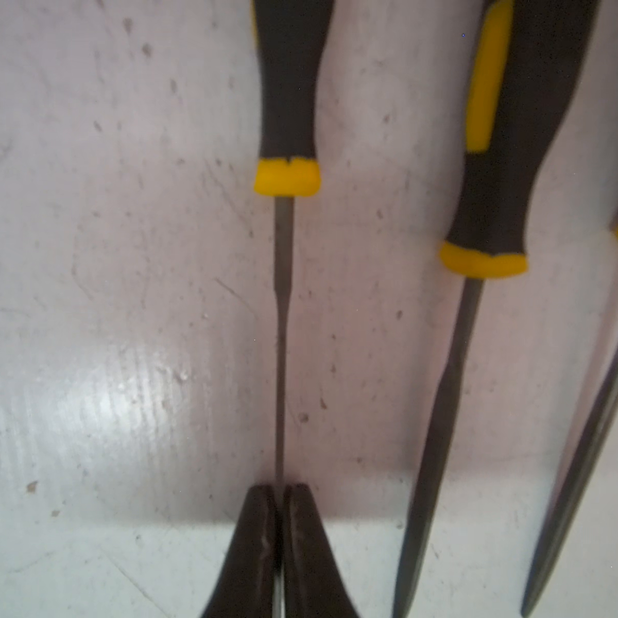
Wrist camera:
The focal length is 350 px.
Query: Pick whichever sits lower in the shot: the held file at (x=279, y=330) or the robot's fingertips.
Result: the robot's fingertips
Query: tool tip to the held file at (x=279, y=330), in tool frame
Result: left by 0.2 cm; up by 4.5 cm; forward by 1.2 cm
